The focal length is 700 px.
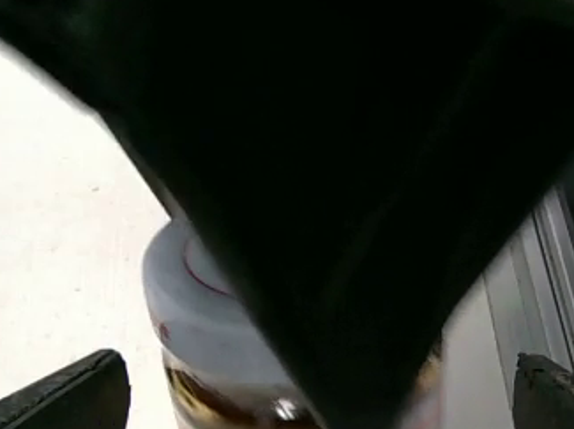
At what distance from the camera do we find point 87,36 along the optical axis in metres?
0.06

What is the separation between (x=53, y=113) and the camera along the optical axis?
49.0cm

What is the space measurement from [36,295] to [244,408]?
30.3 centimetres

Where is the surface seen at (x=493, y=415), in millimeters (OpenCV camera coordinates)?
(106, 103, 339)

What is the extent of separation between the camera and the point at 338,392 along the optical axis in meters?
0.11

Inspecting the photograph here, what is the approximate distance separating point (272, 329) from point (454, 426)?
272 mm

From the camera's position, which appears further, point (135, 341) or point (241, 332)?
point (135, 341)

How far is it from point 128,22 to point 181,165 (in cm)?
1.6

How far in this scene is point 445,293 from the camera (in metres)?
0.10

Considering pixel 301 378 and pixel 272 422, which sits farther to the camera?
pixel 272 422

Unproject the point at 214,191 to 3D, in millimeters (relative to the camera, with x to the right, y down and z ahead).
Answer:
(-8, -2, 81)

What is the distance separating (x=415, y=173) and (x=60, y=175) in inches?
15.73

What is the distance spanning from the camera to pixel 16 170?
0.46m

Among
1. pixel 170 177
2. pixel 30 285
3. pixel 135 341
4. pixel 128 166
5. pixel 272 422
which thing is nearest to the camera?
pixel 170 177

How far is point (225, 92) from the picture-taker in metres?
0.07

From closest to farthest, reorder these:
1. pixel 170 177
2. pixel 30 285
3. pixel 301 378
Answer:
1. pixel 170 177
2. pixel 301 378
3. pixel 30 285

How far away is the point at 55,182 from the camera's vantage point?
0.45 meters

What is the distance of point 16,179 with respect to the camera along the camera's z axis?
0.45 meters

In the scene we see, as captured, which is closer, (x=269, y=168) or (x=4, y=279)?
(x=269, y=168)

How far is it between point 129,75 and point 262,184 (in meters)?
0.02

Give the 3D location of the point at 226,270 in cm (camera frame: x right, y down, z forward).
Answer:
(-0.8, 0.7, 8.9)

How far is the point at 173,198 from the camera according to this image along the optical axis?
0.262ft

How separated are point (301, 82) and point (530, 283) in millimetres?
343
